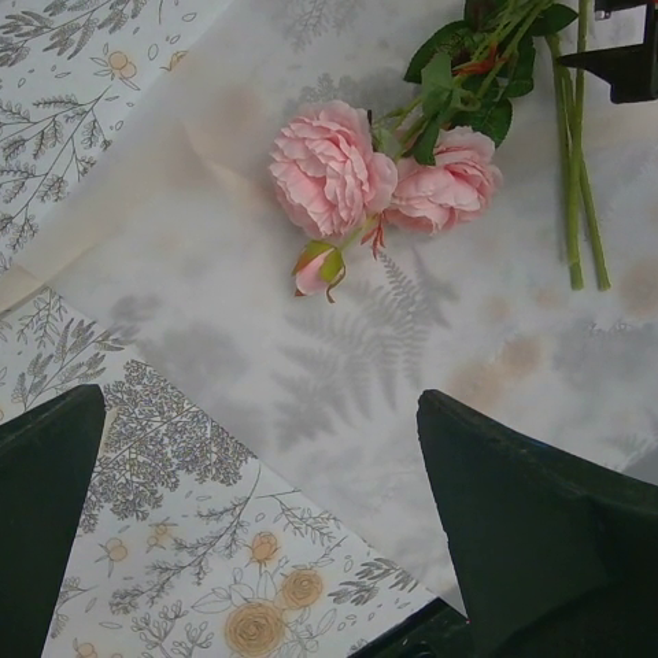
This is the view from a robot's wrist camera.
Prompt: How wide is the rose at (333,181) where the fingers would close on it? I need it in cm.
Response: Approximately 5.7 cm

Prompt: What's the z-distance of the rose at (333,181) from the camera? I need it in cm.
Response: Approximately 28.3 cm

